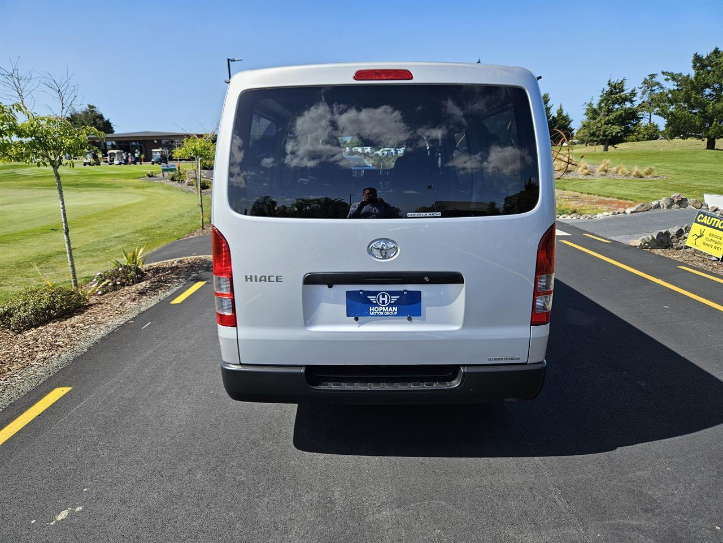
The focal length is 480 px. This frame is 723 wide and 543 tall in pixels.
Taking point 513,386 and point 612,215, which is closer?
point 513,386

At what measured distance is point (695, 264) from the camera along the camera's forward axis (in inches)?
341

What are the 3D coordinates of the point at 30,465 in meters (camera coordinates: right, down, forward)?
(-2.10, 1.23, 3.05)

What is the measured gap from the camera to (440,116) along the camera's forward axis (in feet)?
8.77

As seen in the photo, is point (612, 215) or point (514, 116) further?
point (612, 215)

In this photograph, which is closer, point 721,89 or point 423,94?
point 423,94

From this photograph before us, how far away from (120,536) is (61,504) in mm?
517

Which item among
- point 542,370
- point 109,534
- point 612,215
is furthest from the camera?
point 612,215

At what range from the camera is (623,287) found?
729 cm

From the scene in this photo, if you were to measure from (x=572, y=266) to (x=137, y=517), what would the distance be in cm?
814

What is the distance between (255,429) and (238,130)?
207cm

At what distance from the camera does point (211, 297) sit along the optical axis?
7.08 meters

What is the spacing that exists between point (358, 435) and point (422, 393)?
30.9 inches

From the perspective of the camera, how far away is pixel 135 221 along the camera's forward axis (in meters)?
20.0

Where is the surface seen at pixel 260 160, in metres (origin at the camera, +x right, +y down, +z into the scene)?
(-0.57, -0.63, 2.73)

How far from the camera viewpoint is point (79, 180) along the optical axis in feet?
142

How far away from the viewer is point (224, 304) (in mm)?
2820

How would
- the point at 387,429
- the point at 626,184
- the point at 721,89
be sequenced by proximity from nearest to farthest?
the point at 387,429 < the point at 626,184 < the point at 721,89

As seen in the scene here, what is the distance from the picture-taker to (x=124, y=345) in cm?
519

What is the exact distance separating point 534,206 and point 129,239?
51.6ft

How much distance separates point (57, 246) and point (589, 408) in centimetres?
1553

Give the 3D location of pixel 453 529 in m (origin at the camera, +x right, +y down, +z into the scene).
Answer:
(0.48, 1.33, 2.48)

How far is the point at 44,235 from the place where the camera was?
648 inches
